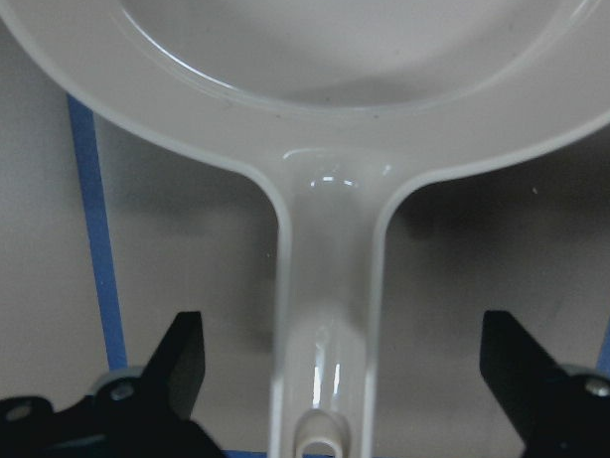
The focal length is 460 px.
What's the camera's distance to pixel (257, 392) (cm)? Roughly is fine. Say it as you would aloud.
=> Twenty-two centimetres
What's the camera's distance to pixel (165, 411) (cm)? Roughly is fine. Say it as you would aloud.
=> Nine centimetres
What's the camera's distance to pixel (105, 187) (cm)? Roughly is fine. Say it as you would aloud.
=> Twenty centimetres
